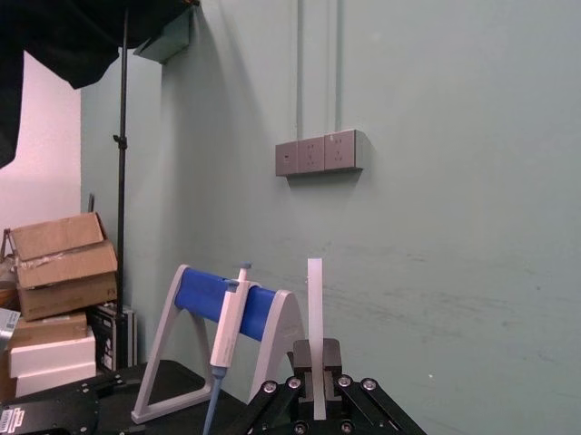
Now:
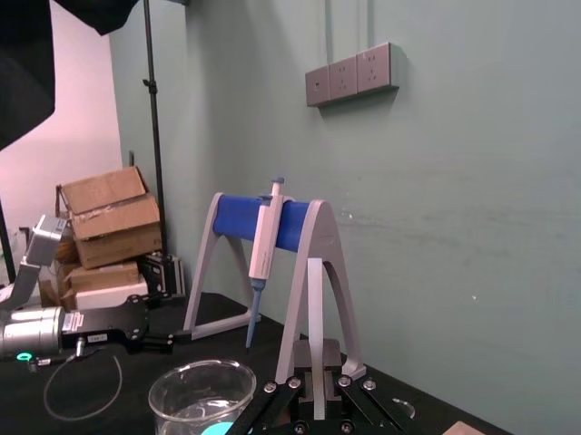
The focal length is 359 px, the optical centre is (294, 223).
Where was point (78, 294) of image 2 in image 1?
[14, 350]
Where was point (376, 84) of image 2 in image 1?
[342, 165]
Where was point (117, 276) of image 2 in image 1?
[62, 330]
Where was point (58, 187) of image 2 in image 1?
[7, 230]
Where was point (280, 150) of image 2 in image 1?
[246, 213]
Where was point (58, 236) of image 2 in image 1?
[9, 335]
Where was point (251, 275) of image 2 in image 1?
[212, 361]
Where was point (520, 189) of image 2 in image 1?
[471, 276]
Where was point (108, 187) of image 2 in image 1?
[63, 232]
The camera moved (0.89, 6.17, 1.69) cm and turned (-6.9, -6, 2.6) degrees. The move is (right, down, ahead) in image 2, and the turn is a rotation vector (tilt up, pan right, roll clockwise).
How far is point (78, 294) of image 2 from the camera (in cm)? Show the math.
Same point in image 1: (14, 350)
Lens distortion: small
Corrected for the turn = (14, 350) rotated by (6.9, 6, -2.6) degrees = (83, 307)
Disparity in y = 307 - 294 = 13 px
Pixels from centre = 307 - 223 = 84 px
Depth = (focal length · move down - pixels from centre · move ahead) / disparity = (359 · 6.17 - 84 · 1.69) / 13 = (2215.03 - 141.96) / 13 = 2073.07 / 13 = 159.5 cm
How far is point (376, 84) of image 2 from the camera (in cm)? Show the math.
Same point in image 1: (342, 165)
Lens distortion: small
Corrected for the turn = (342, 165) rotated by (6.9, 6, -2.6) degrees = (379, 115)
Disparity in y = 115 - 84 = 31 px
Pixels from centre = 115 - 223 = -108 px
Depth = (focal length · move down - pixels from centre · move ahead) / disparity = (359 · 6.17 - (-108) · 1.69) / 31 = (2215.03 - (-182.52)) / 31 = 2397.55 / 31 = 77.3 cm
